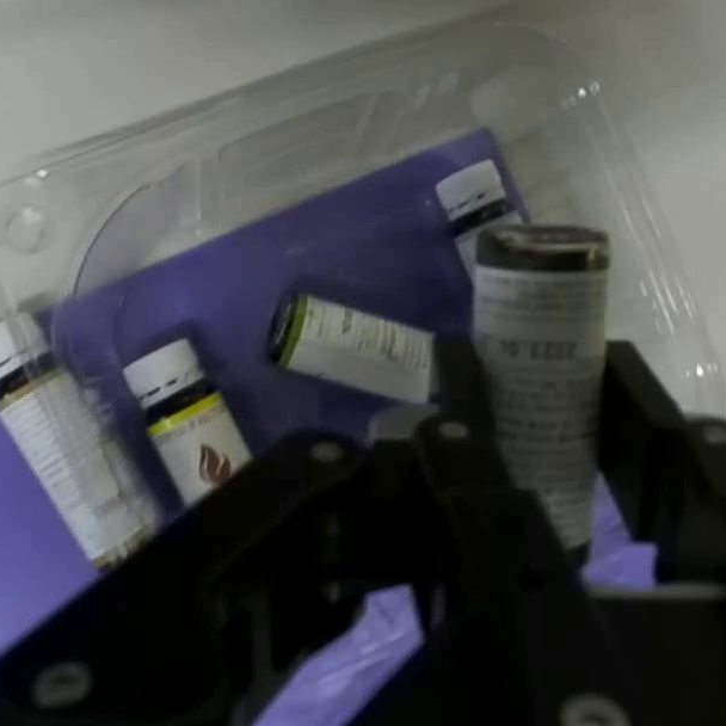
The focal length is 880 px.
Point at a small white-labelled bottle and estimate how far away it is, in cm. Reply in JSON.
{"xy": [191, 429], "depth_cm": 25.8}
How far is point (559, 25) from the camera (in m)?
0.336
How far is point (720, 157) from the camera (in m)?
0.350
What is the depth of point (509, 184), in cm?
31.7
